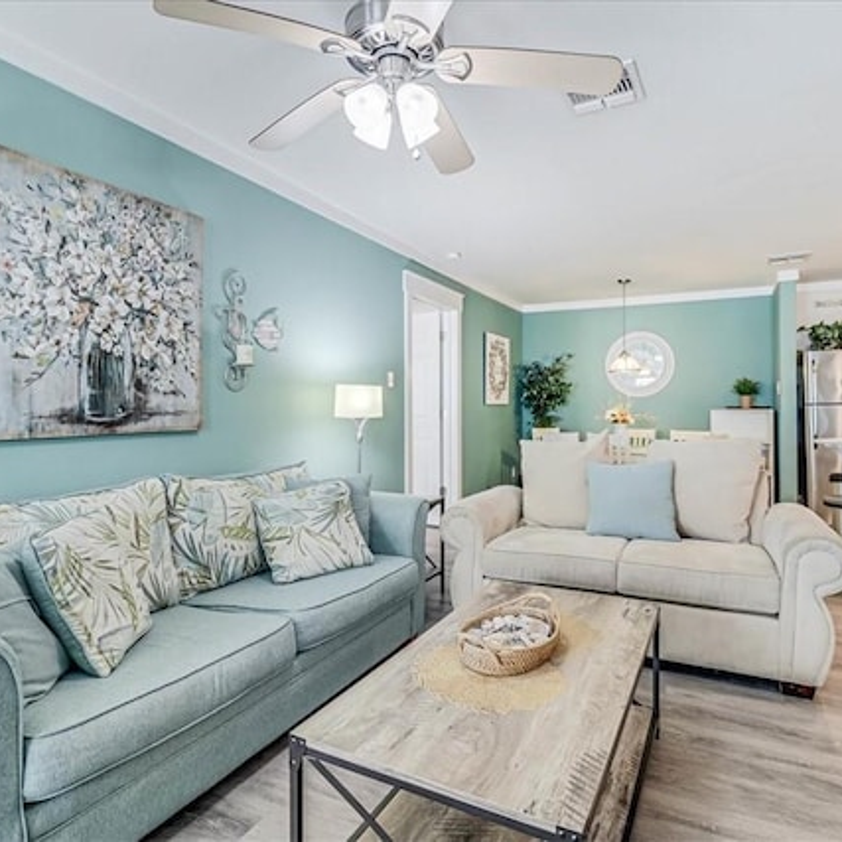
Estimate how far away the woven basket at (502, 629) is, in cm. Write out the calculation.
Endpoints: (458, 635), (560, 635)
Real span ≈ 27.2 cm
Span in pixels = 560 - 458 = 102 px
Focal length ≈ 590 px
Distance = focal length · real span / span in pixels = 590 · 27.2 / 102 = 157.3 cm
